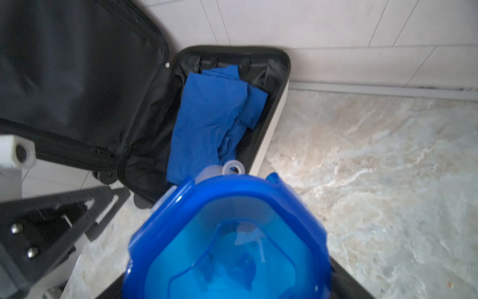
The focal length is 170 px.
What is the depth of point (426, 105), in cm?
32.5
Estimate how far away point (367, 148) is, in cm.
33.7
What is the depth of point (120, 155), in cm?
43.9
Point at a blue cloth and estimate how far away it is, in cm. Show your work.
Pixel: (221, 107)
Edges: (177, 117), (243, 134)
Span in the image = √((243 − 177)² + (134 − 117)²) = 68 px
Physical span ≈ 17.1 cm
Distance from the camera = focal length × physical span ÷ span in the image = 170 × 17.1 ÷ 68 = 42.8 cm
